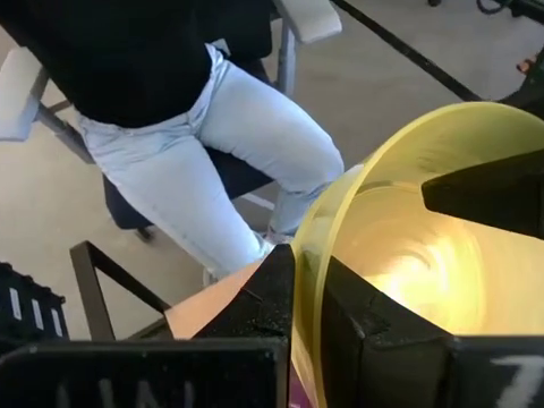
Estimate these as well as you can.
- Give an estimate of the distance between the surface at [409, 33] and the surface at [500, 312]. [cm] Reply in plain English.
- I'd say 191.1 centimeters.
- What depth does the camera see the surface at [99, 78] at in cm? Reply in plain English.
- Its depth is about 63.5 centimeters.
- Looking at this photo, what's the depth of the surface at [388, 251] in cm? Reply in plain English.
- Depth: 15.1 centimeters.
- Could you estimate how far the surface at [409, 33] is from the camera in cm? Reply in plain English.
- About 175.7 centimeters from the camera.
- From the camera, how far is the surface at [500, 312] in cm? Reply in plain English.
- Roughly 14.7 centimeters from the viewpoint.
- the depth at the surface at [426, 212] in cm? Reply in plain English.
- I'd say 15.4 centimeters.
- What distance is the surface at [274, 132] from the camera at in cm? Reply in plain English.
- Roughly 76.2 centimeters from the viewpoint.
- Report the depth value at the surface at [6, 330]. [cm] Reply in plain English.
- Its depth is about 40.9 centimeters.
